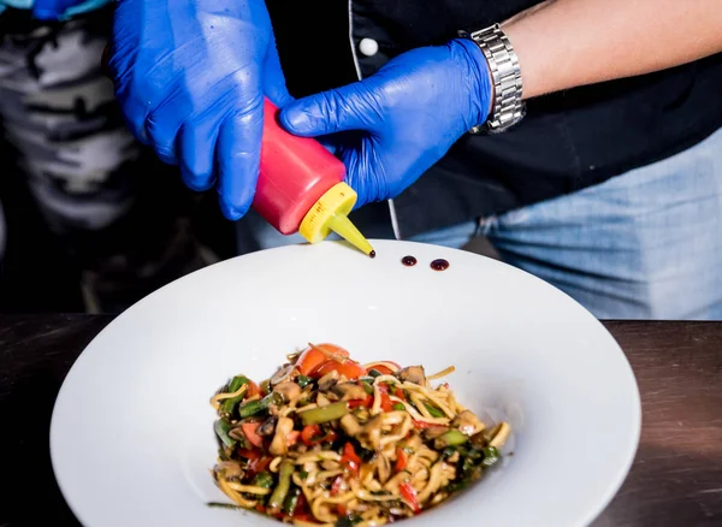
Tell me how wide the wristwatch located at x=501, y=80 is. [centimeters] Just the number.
1.6
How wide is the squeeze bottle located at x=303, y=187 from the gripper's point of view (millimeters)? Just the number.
48
